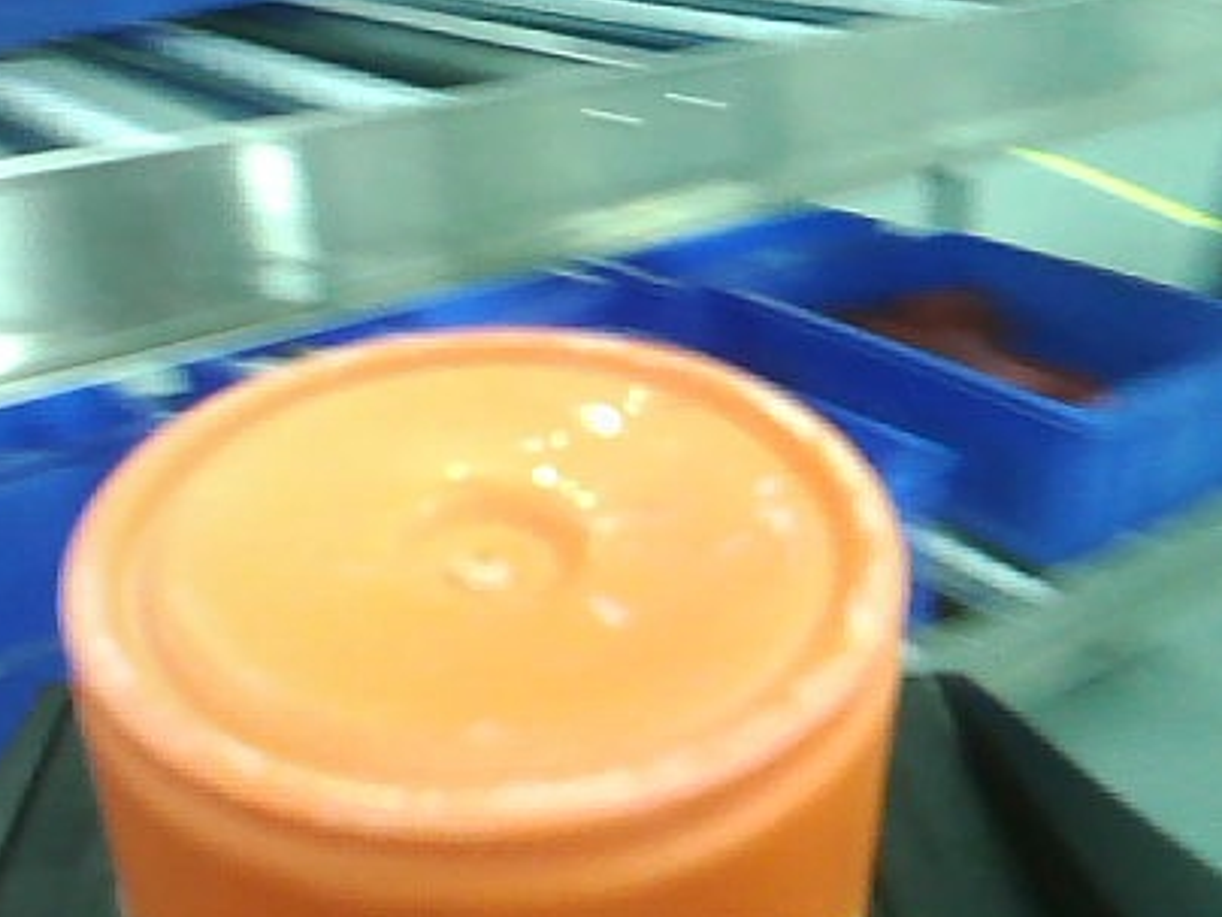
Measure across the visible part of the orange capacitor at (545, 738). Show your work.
True size ≈ 4.1 cm
Edge pixels: (83, 738), (890, 738)
Apparent size = 890 - 83 = 807 px
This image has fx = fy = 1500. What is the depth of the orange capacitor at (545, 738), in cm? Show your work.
Depth = focal length · true size / apparent size = 1500 · 4.1 / 807 = 7.6 cm
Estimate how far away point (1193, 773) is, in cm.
237.3
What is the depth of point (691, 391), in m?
0.10
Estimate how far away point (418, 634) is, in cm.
7.8
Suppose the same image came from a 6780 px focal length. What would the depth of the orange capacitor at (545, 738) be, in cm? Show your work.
Depth = focal length · true size / apparent size = 6780 · 4.1 / 807 = 34.4 cm
